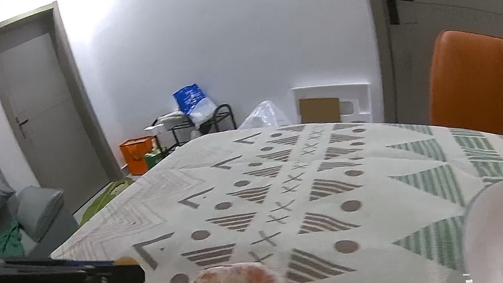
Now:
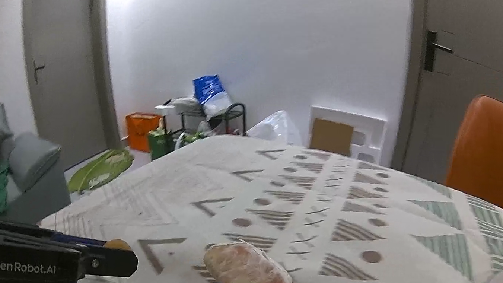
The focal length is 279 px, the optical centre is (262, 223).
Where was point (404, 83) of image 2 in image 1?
[376, 43]
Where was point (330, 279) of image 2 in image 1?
[310, 236]
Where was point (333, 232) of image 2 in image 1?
[310, 192]
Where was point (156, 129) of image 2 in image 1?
[151, 150]
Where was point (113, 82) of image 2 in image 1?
[98, 117]
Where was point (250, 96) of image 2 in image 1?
[232, 95]
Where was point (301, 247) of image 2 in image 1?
[279, 213]
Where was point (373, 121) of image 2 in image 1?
[356, 87]
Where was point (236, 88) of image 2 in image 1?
[216, 91]
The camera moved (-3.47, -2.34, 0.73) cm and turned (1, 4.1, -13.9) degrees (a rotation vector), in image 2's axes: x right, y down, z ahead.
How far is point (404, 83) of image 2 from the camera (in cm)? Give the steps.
Same point in image 1: (376, 43)
Lens distortion: too large to triangulate
Estimated depth ≈ 122.7 cm
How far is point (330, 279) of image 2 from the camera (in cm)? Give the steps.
Same point in image 1: (310, 236)
Lens distortion: small
Corrected for the turn = (310, 236) rotated by (-1, -4.1, 13.9) degrees = (285, 249)
Shift in x = 285 − 330 = -45 px
Pixels from centre = 285 − 262 = 23 px
Depth = (focal length × move right − pixels from centre × move ahead) ÷ shift = (279 × (-3.47) − 23 × 0.73) ÷ (-45) = (-968.13 − 16.79) ÷ (-45) = -984.92 ÷ (-45) = 21.9 cm
